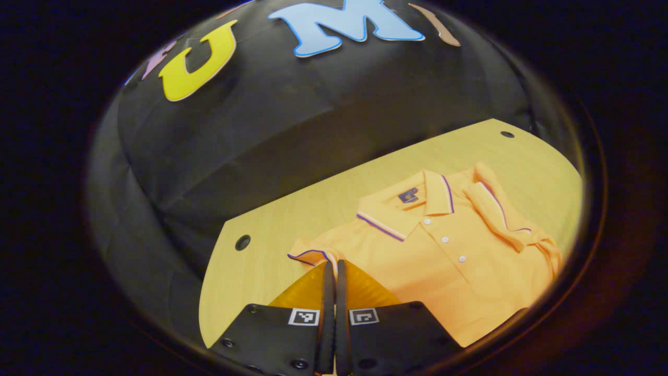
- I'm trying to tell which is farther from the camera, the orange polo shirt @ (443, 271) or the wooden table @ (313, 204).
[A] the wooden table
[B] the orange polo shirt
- A
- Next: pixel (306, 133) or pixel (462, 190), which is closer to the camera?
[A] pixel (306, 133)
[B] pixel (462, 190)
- B
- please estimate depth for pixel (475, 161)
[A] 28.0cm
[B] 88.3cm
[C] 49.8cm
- A
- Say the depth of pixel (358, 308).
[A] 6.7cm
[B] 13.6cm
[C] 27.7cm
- A
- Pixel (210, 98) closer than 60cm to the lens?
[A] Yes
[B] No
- A
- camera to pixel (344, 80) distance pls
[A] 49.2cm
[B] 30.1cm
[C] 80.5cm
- B
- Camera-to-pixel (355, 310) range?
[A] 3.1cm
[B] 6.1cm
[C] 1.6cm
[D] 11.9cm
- B
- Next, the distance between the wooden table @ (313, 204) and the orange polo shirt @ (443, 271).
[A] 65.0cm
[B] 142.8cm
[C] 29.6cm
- C
